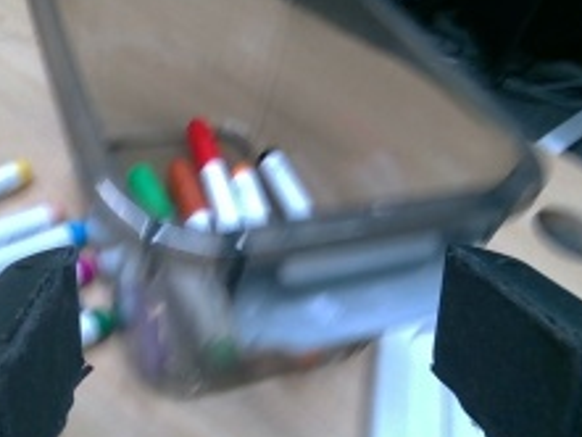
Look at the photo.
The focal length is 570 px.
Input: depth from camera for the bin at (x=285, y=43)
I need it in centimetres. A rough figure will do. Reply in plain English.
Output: Roughly 36 centimeters.
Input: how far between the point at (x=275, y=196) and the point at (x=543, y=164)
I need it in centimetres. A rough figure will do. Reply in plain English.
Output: I get 17 centimeters.
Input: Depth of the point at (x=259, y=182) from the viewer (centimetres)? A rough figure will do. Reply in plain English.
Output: The camera is 37 centimeters from the point at (x=259, y=182).
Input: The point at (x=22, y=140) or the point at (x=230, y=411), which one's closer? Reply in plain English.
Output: The point at (x=230, y=411) sits closer.
